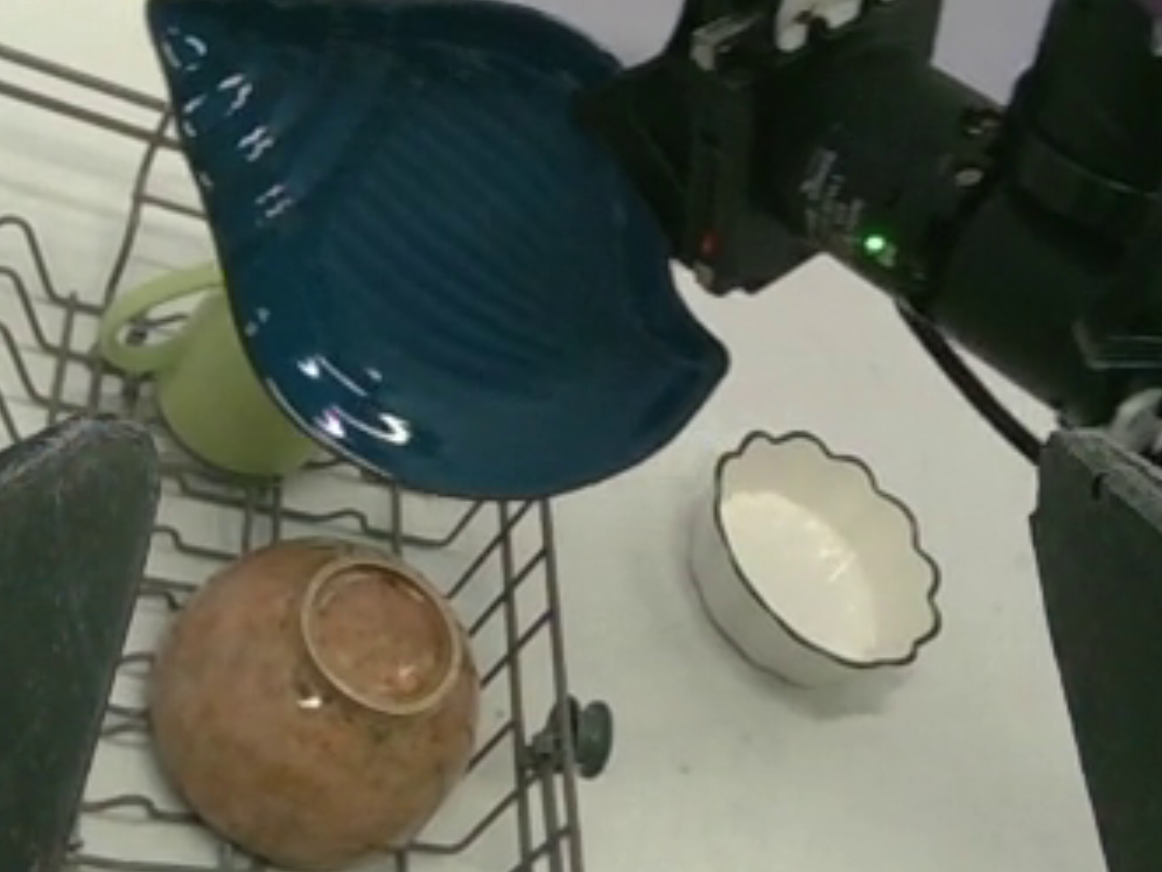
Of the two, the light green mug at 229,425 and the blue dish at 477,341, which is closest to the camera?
The blue dish.
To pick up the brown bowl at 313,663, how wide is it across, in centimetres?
12.0 centimetres.
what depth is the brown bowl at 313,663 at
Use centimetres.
54.3 centimetres.
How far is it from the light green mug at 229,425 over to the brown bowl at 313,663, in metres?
0.137 metres.
